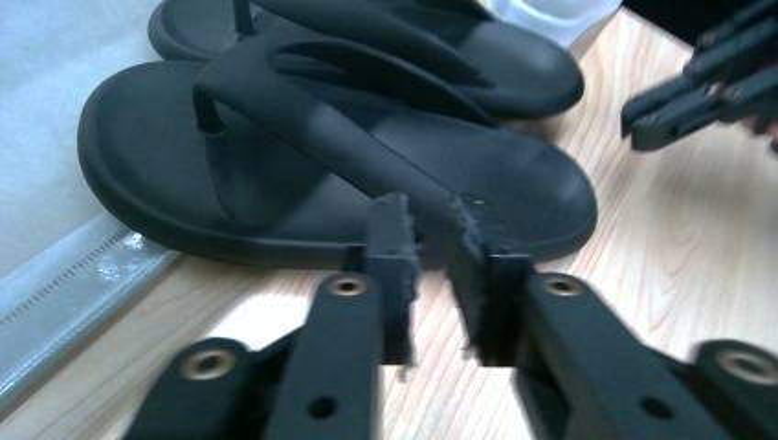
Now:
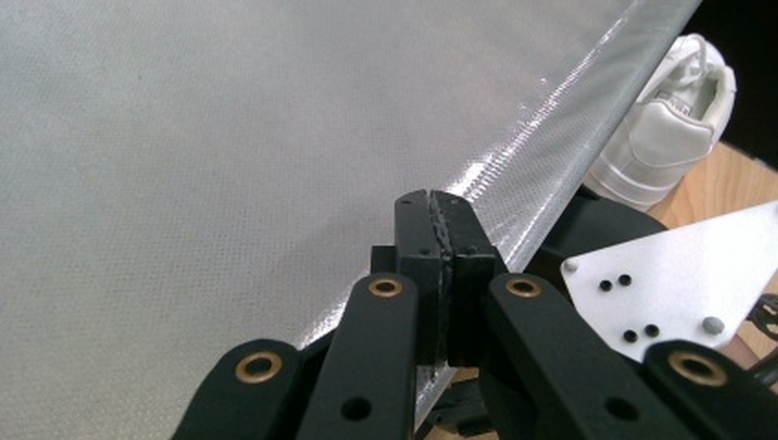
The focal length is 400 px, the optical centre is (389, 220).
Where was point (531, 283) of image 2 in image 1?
on the gripper
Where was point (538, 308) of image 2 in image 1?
on the gripper
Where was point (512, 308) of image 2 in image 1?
on the gripper
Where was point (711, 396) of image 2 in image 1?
on the gripper
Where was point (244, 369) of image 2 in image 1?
on the gripper
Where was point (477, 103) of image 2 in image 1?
out of view
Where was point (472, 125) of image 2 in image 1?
out of view
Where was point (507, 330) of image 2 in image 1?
on the gripper
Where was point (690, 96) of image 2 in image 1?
out of view
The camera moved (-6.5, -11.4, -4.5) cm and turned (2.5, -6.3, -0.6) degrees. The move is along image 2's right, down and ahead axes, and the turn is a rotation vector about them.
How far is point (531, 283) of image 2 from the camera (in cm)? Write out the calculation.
Same point in image 1: it moves with the camera, so can't triangulate
Depth by eye ≈ 7.4 cm
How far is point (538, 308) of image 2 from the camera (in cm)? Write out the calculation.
Same point in image 1: it moves with the camera, so can't triangulate
Depth by eye ≈ 6.7 cm
